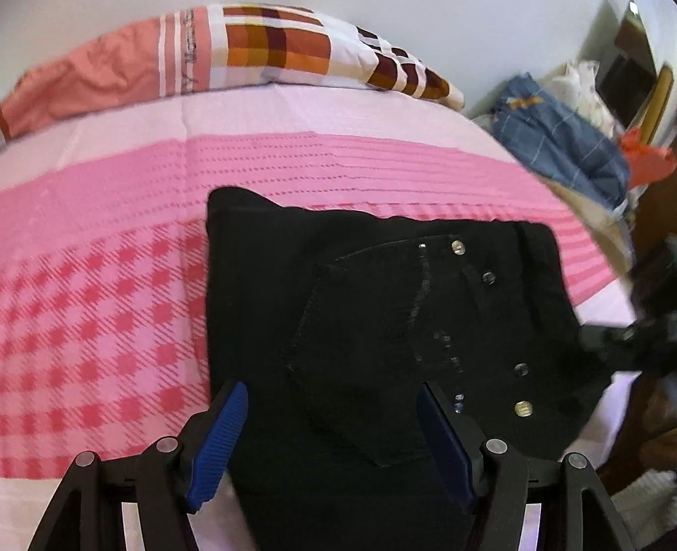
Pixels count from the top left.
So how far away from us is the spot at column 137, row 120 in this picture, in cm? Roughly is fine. 28 cm
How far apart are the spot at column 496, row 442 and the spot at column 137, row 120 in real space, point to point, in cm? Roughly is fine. 43 cm
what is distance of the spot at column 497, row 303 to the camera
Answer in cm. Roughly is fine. 18 cm
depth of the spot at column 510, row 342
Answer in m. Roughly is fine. 0.16 m
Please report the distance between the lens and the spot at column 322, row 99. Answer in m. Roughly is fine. 0.41 m
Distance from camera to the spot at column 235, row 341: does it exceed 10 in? No
